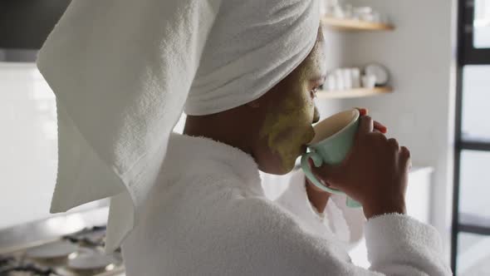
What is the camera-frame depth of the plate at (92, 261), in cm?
145.3
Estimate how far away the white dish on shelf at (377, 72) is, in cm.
326.0
